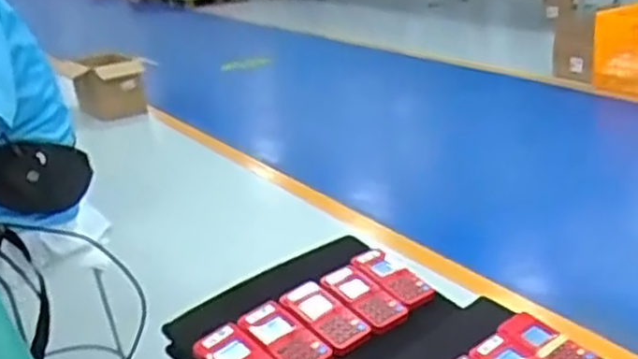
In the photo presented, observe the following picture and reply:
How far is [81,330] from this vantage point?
1.88 m

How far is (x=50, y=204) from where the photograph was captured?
5.121 ft

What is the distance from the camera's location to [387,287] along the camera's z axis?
104.2 cm

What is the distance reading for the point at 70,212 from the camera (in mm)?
1669

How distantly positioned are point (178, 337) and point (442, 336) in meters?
0.34

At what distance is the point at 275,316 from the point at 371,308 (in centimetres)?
12.8

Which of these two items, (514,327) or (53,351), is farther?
(53,351)

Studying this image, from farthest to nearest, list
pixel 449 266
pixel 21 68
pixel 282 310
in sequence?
pixel 449 266
pixel 21 68
pixel 282 310

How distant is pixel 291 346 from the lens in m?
0.93

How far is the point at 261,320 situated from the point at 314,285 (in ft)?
0.29

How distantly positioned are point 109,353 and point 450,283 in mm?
973

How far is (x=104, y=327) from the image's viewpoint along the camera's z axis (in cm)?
187.5

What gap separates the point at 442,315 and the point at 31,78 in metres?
0.95

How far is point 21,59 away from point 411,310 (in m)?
0.91

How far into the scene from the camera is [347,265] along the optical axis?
1.08 meters

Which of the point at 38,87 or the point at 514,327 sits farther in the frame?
the point at 38,87

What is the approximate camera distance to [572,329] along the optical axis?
6.306 ft

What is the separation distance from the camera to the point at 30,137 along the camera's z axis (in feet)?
4.98

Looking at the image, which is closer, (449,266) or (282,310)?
(282,310)

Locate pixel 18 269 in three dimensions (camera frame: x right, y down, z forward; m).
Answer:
(-0.370, 0.115, 0.983)

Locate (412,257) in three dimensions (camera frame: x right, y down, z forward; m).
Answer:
(0.303, 0.253, 2.376)

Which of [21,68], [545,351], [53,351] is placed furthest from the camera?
[53,351]

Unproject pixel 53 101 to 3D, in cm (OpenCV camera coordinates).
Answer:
(-52.7, -15.3, 160.7)
